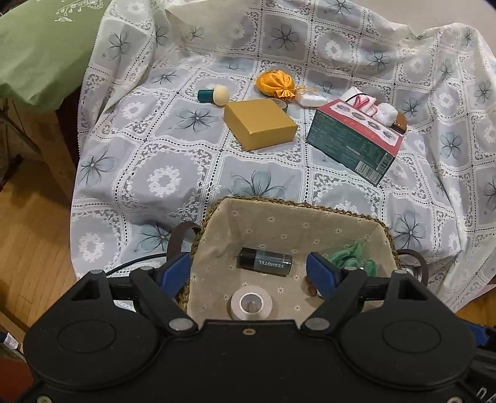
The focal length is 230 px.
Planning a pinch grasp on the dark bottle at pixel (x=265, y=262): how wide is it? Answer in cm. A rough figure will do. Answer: Approx. 3 centimeters
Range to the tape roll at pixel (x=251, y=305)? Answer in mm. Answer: Approx. 257 millimeters
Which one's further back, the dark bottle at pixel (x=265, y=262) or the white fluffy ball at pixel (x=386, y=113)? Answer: The white fluffy ball
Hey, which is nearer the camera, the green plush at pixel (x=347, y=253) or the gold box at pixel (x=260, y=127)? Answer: The green plush
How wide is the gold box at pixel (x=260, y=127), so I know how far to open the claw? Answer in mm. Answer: Approx. 100 millimeters
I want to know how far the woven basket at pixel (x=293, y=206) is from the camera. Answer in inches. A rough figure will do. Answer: Approx. 11 inches
